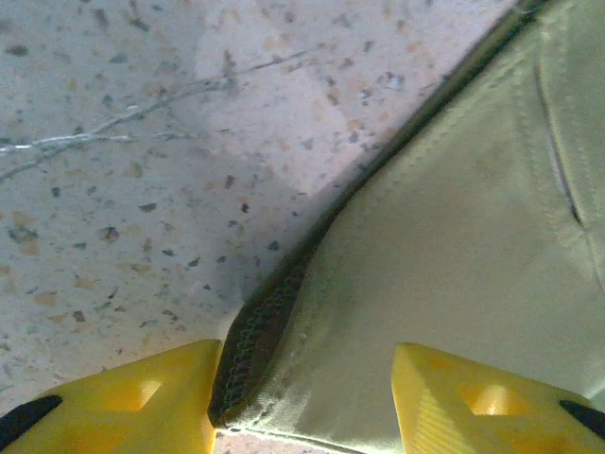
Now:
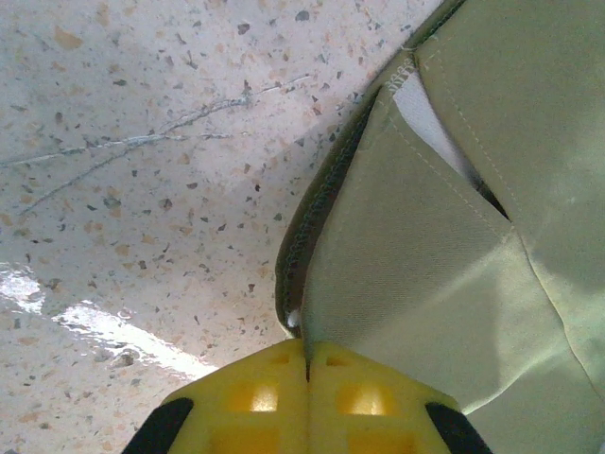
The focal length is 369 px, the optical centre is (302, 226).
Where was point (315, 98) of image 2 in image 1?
[331, 81]
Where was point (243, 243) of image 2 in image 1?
[225, 281]
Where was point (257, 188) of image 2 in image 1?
[245, 209]
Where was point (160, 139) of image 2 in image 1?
[93, 141]
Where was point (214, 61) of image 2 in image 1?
[176, 20]
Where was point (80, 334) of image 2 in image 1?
out of view
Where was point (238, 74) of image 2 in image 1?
[215, 41]
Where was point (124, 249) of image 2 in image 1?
[48, 297]
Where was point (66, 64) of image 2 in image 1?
out of view
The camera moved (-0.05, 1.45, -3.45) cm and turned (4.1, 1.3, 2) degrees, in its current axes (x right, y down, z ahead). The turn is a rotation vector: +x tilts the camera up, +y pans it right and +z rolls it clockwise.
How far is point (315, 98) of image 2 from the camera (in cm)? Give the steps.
In image 1: (331, 81)
Lens distortion: small
Corrected for the turn = (331, 81) rotated by (-4.1, -1.3, -2) degrees = (317, 110)
Shift in y = 110 - 98 = 12 px
Pixels from centre = 110 - 226 = -116 px
Depth = (focal length * move down - pixels from centre * move ahead) / shift = (369 * 1.45 - (-116) * (-3.45)) / 12 = (535.05 - 400.2) / 12 = 134.85 / 12 = 11.2 cm
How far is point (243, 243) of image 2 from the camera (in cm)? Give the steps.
In image 1: (225, 281)
Lens distortion: small
Corrected for the turn = (225, 281) rotated by (-4.1, -1.3, -2) degrees = (218, 312)
Shift in y = 312 - 243 = 69 px
Pixels from centre = 312 - 226 = 86 px
Depth = (focal length * move down - pixels from centre * move ahead) / shift = (369 * 1.45 - 86 * (-3.45)) / 69 = (535.05 - (-296.7)) / 69 = 831.75 / 69 = 12.1 cm
